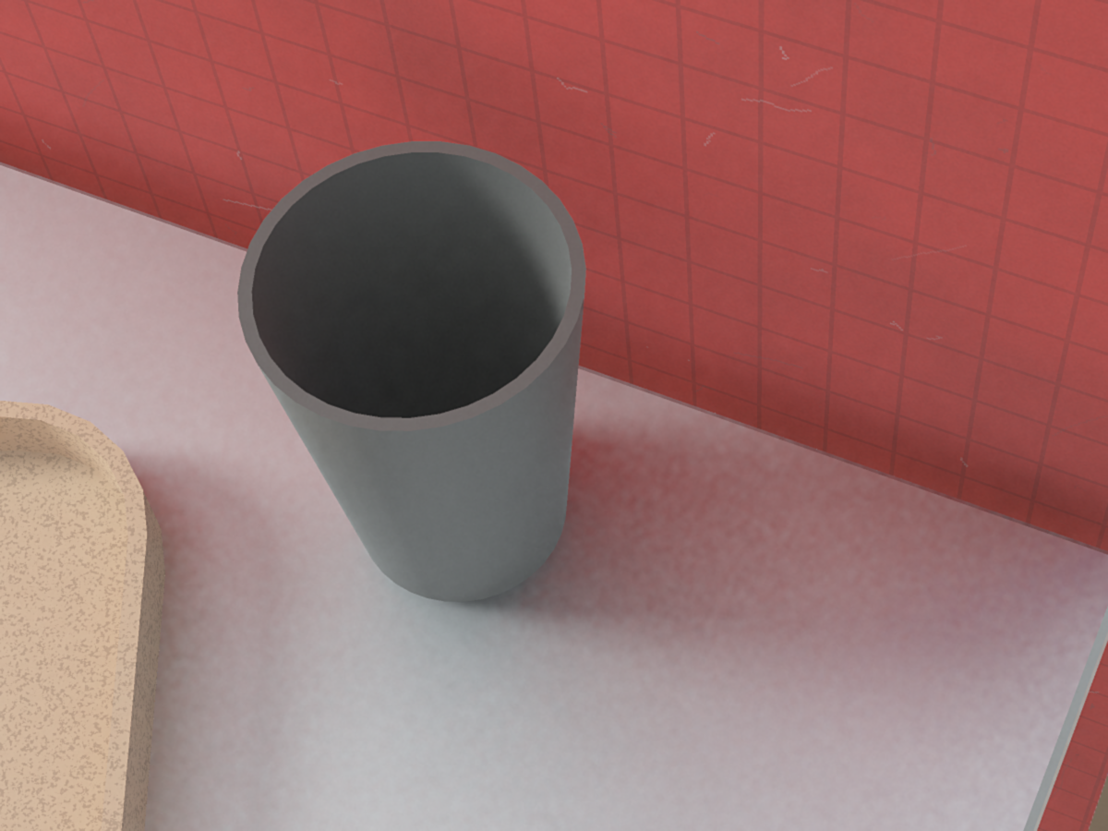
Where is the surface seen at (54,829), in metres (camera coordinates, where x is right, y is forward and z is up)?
(-0.113, 0.517, -0.094)

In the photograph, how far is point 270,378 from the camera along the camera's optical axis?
462 millimetres

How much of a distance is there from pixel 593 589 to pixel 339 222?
0.360 feet

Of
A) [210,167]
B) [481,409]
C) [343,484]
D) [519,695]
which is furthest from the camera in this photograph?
[210,167]

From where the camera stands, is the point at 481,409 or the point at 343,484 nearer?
the point at 481,409

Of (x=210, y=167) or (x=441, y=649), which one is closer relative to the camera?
(x=441, y=649)

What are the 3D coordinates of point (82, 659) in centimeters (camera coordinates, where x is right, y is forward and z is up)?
(-11.1, 53.9, -5.8)

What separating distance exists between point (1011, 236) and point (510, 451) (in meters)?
0.115

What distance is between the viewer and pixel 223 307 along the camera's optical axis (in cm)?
59.2

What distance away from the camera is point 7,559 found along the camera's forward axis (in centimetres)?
55.5

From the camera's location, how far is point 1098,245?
47.1cm

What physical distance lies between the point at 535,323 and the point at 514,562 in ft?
0.187

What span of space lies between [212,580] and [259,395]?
53 millimetres

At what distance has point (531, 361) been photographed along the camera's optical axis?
0.531 meters

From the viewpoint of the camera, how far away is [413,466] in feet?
1.541

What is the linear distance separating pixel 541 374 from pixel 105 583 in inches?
5.80

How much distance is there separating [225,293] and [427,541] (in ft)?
0.393

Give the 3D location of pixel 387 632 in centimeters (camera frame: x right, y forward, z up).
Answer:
(-3.9, 54.0, -5.1)

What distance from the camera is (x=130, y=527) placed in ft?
1.763

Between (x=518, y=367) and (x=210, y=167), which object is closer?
(x=518, y=367)

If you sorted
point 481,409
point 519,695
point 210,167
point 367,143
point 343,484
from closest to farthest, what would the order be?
1. point 481,409
2. point 343,484
3. point 519,695
4. point 367,143
5. point 210,167

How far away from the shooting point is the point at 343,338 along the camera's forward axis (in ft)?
1.713

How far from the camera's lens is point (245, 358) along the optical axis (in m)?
0.583
